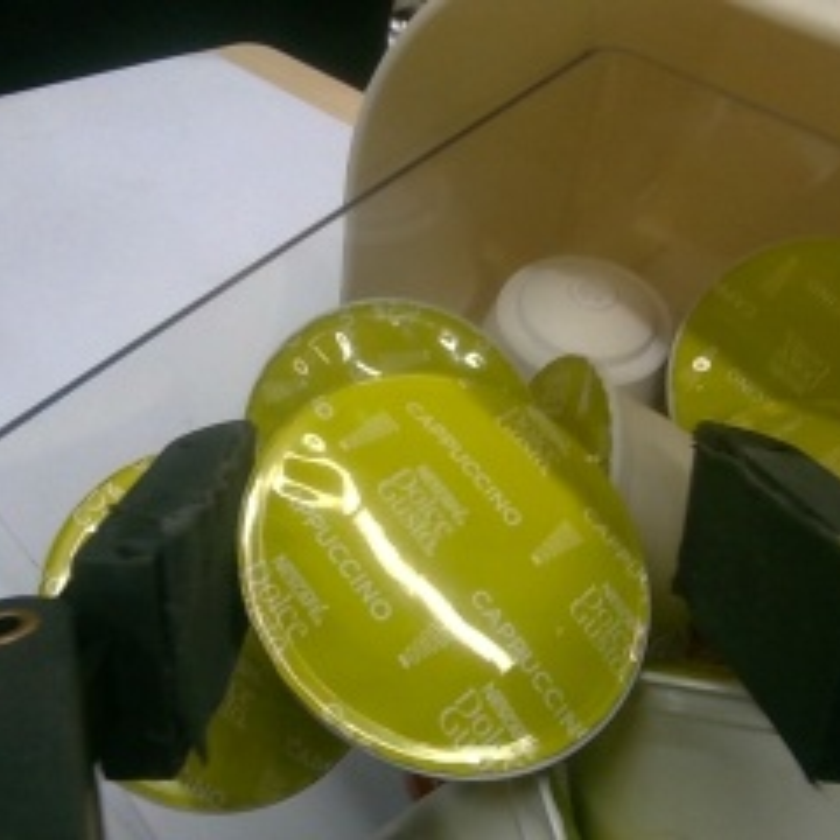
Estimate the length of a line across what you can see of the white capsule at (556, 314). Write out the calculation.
Real span ≈ 3.5 cm
Endpoints: (493, 298), (666, 342)
Span in pixels = √((666 - 493)² + (342 - 298)²) = 179 px
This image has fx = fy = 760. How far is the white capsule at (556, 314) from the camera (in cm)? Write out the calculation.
Distance from the camera = focal length · real span / span in pixels = 760 · 3.5 / 179 = 14.9 cm
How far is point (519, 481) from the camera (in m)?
0.090
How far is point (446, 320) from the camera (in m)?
0.115
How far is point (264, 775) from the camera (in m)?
0.087
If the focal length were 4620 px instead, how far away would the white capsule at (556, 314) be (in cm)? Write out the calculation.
Distance from the camera = focal length · real span / span in pixels = 4620 · 3.5 / 179 = 90.3 cm
